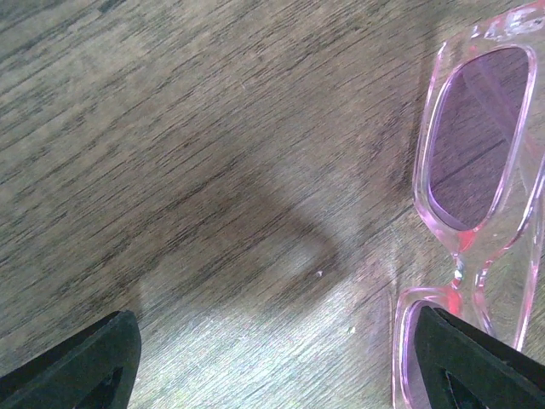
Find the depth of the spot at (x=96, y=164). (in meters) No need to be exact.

Approximately 0.09 m.

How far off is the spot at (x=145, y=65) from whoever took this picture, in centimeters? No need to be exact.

Approximately 9 cm.

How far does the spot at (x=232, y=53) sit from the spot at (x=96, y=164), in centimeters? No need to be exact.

Approximately 5 cm.

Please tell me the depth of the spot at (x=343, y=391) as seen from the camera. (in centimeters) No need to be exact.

Approximately 13 cm.

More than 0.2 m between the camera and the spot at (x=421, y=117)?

No.

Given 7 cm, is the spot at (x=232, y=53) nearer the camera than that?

No.

